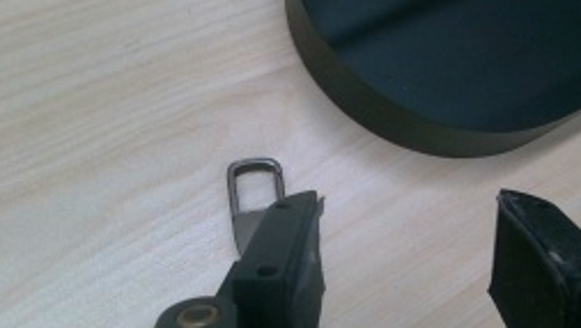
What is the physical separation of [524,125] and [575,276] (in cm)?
17.0

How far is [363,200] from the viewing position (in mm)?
200

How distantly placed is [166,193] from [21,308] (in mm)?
60

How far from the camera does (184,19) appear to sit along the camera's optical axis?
0.731ft

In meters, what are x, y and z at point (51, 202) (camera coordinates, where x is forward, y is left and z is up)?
(0.192, 0.085, -0.015)

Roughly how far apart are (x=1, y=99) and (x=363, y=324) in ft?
0.525

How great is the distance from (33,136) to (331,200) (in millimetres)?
114

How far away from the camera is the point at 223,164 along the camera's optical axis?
0.202m

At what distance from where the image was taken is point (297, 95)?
21.5 cm

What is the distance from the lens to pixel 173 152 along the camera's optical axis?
0.662 feet

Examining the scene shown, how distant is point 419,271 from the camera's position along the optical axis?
19.2 centimetres

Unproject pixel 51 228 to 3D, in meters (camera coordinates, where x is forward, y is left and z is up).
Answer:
(0.189, 0.084, -0.023)

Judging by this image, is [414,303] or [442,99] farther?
[442,99]

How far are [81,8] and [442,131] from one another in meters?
0.154

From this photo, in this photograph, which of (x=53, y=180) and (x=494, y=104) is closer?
(x=53, y=180)

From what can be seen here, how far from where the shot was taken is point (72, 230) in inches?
7.44

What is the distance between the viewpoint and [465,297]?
189 mm

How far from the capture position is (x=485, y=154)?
209 millimetres

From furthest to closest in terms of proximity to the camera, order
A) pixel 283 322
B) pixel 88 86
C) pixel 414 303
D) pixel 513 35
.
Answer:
1. pixel 513 35
2. pixel 88 86
3. pixel 414 303
4. pixel 283 322

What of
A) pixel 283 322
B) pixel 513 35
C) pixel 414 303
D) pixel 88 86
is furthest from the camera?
pixel 513 35

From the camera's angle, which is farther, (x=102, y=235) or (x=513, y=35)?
(x=513, y=35)

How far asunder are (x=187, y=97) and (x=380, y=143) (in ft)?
0.265

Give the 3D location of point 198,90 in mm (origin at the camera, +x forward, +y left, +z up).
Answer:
(212, 36, 29)
